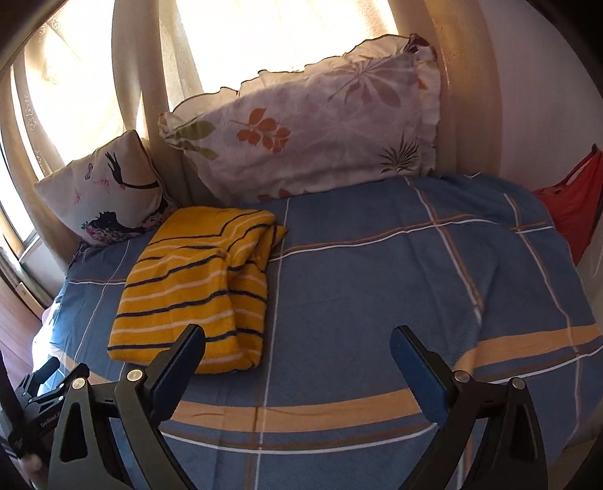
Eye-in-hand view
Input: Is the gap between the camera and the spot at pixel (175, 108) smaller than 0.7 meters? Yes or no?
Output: yes
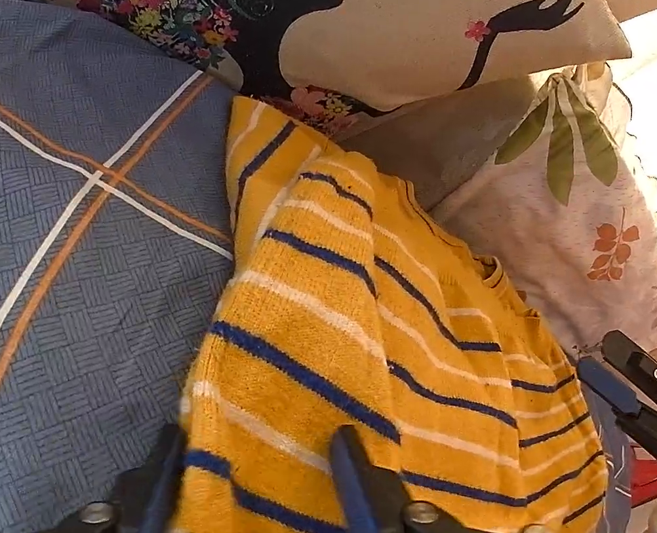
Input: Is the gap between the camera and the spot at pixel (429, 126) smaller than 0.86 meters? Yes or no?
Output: yes
